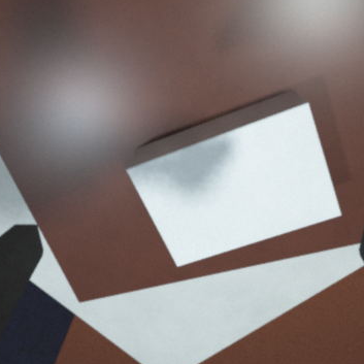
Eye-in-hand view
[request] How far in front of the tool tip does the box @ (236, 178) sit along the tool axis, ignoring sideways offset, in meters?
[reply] 0.106 m
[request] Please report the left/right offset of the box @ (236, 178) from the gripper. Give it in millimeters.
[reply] right 24 mm
